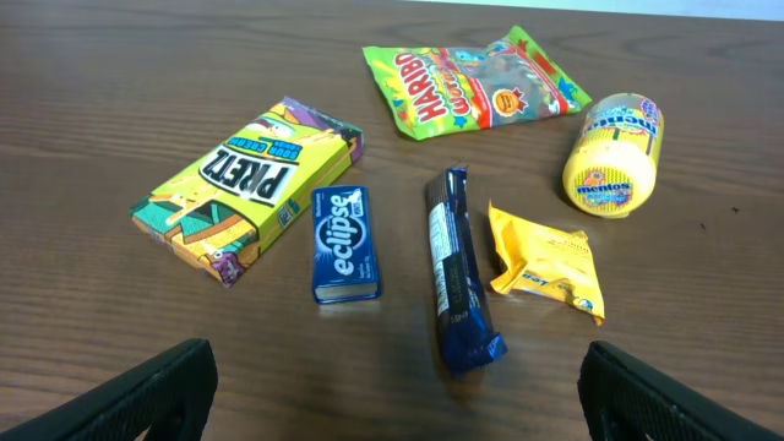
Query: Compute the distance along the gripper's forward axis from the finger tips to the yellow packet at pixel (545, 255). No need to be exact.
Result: Depth-wise, along the approach, the yellow packet at pixel (545, 255) lies in front of the fingers by 12 centimeters.
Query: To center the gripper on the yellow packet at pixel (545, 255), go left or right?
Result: Measured against the claw, the yellow packet at pixel (545, 255) lies right.
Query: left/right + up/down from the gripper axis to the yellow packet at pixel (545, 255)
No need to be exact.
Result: The in-plane displacement from the gripper axis to the yellow packet at pixel (545, 255) amounts to 9 centimeters right and 4 centimeters down.
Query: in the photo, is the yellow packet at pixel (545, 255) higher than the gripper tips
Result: Yes.
